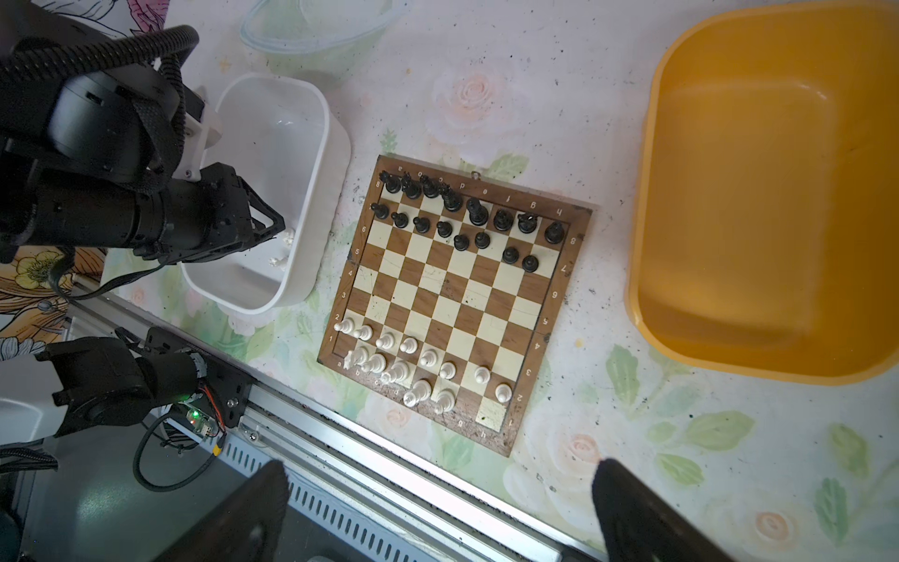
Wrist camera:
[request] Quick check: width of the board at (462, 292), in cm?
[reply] 23.9 cm
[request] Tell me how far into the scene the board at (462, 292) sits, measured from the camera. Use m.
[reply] 0.330 m
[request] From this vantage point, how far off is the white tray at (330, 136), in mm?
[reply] 332 mm
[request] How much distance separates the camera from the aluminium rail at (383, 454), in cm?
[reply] 36.9 cm
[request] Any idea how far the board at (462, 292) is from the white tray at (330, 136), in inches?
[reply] 8.2 in
